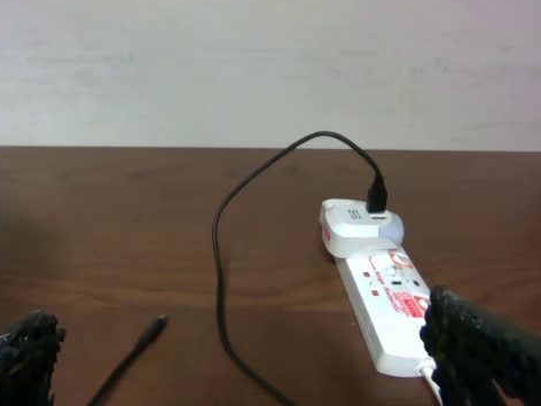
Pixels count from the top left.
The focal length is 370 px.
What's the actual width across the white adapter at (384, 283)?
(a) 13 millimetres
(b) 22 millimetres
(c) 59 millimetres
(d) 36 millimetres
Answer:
c
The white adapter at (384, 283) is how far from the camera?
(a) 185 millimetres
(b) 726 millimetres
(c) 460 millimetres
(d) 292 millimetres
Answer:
d
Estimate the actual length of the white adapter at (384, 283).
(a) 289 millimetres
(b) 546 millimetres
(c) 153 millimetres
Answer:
c
